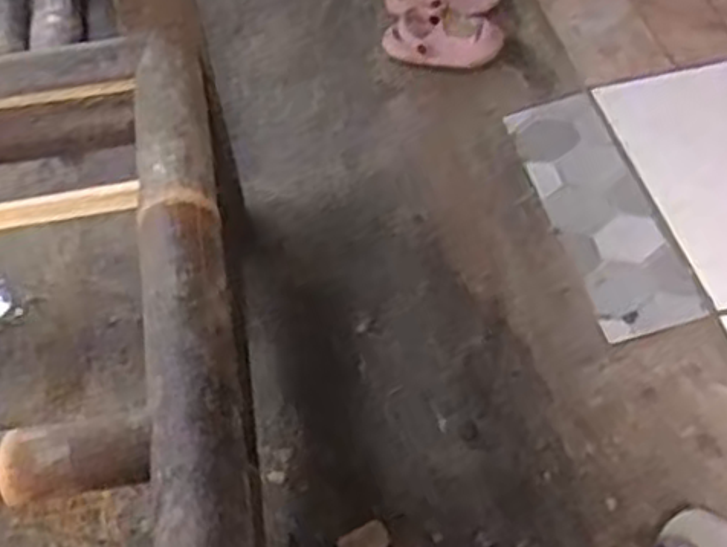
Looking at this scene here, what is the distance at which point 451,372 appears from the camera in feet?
3.584

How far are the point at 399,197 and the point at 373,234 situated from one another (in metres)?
0.056

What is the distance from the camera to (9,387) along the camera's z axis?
1137mm

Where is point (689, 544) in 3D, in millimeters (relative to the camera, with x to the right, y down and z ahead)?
(308, 256, 930)

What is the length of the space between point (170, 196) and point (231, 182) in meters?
0.384

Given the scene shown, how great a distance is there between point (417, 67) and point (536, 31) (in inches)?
6.71

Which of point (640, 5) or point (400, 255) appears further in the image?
point (640, 5)

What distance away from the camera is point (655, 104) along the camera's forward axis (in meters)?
1.229

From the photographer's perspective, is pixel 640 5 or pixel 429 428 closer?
pixel 429 428

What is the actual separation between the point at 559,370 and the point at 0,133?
66.8 centimetres

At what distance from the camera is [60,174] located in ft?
4.397

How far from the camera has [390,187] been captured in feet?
4.050

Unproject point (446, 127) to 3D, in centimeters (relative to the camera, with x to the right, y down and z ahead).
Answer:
(11.1, -19.5, 132.8)

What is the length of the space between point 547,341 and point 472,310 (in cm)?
9.0

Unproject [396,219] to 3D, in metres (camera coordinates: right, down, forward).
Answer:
(0.040, -0.067, 1.219)

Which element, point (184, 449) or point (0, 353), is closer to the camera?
point (184, 449)

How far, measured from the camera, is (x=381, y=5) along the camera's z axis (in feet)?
4.974

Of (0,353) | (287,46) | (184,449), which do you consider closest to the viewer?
(184,449)

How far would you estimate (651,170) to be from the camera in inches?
46.07

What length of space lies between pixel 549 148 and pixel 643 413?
37.6cm

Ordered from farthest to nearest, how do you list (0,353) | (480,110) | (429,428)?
1. (480,110)
2. (0,353)
3. (429,428)

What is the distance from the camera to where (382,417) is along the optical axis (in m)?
1.046

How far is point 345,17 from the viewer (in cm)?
153.9
